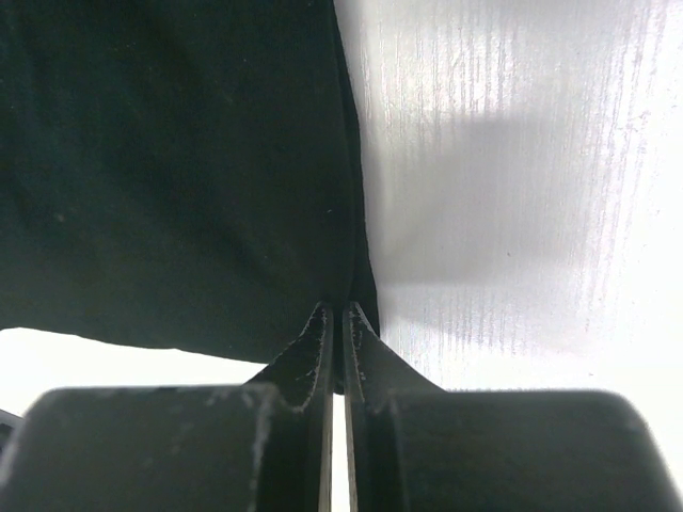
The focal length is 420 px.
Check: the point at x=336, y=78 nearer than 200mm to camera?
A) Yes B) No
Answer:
A
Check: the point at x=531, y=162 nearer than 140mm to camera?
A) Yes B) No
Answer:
A
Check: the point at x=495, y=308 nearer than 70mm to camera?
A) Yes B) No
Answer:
B
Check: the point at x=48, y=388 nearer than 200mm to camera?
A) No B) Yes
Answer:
A
